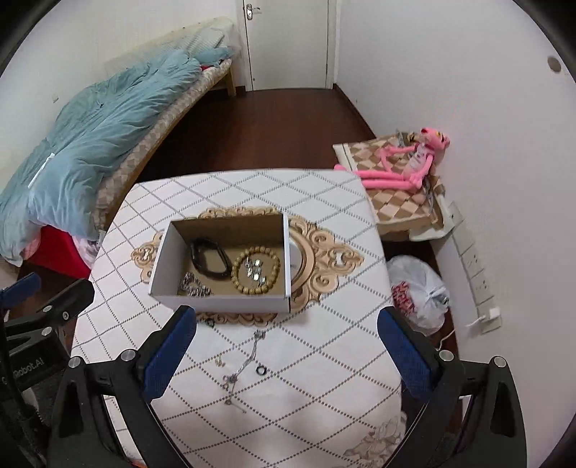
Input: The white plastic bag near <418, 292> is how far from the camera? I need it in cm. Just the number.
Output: 57.0
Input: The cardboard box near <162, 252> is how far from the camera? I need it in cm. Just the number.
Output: 28.0
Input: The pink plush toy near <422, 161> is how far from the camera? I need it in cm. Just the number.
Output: 64.3
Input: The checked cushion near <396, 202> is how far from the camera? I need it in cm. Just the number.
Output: 71.1
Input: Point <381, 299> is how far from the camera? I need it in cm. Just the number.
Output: 30.2
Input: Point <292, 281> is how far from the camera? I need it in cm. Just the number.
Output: 32.6
